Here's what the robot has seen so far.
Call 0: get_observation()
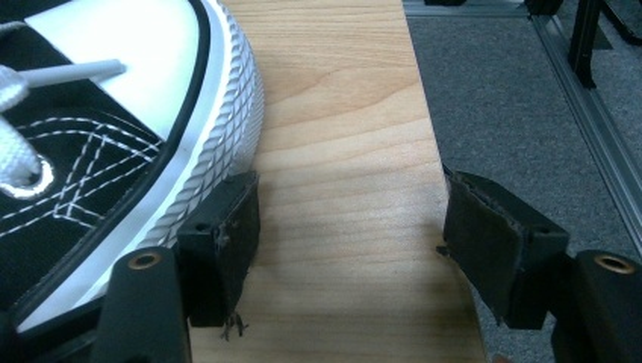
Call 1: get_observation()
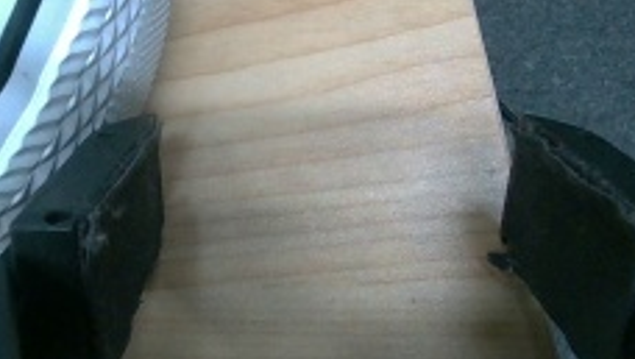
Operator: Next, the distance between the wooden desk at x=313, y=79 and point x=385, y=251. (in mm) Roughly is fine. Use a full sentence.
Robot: The distance from the wooden desk at x=313, y=79 to point x=385, y=251 is 38 millimetres.
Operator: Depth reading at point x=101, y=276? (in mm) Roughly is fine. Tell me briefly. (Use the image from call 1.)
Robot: The depth at point x=101, y=276 is 66 millimetres.
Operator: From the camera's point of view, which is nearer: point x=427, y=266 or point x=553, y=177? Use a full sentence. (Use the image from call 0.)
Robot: Between point x=427, y=266 and point x=553, y=177, the lens is nearest to point x=427, y=266.
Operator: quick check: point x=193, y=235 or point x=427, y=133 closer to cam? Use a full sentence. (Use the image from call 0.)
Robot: Between point x=193, y=235 and point x=427, y=133, the one more in the foreground is point x=193, y=235.
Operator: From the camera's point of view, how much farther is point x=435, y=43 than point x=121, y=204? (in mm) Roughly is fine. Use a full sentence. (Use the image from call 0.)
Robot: With point x=121, y=204 set to zero depth, point x=435, y=43 sits at 946 millimetres.
